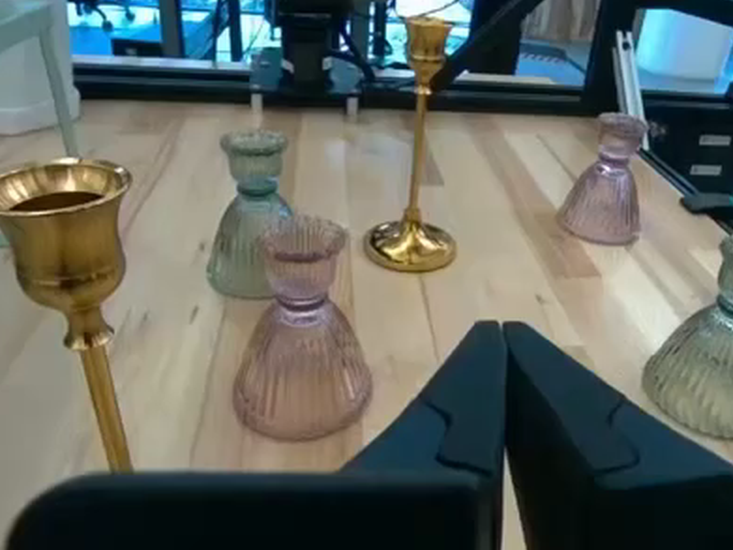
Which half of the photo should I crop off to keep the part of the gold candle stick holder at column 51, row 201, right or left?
Right.
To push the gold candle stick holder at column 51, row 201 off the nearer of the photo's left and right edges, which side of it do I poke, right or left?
Right.
